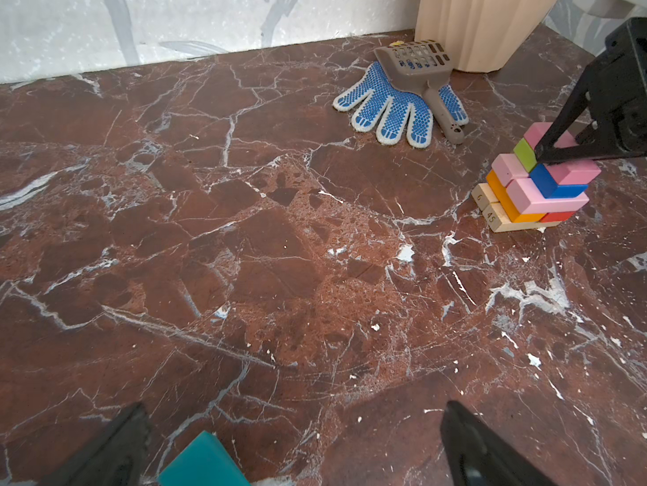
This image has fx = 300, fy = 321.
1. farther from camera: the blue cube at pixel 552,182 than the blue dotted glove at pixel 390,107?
No.
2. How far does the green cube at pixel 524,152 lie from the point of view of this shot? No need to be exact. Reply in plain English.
Estimated at 309 millimetres.
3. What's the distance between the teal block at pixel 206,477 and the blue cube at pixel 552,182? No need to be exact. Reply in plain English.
Estimated: 338 millimetres.
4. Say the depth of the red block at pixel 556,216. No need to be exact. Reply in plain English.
Its depth is about 312 millimetres.
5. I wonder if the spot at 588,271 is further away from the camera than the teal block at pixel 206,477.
Yes.
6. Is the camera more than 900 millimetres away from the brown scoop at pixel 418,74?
No.
